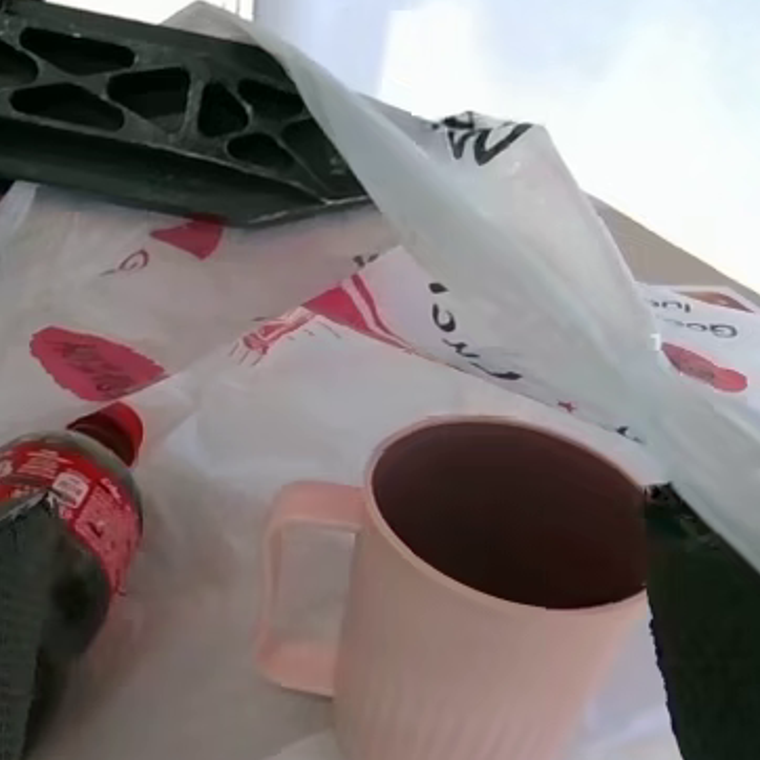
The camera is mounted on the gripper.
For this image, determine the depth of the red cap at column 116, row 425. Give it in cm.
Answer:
around 32.2cm
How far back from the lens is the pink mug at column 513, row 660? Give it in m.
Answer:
around 0.183m
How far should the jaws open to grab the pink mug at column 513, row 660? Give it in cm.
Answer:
around 9.1cm
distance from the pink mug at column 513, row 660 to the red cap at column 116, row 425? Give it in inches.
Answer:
around 7.4in
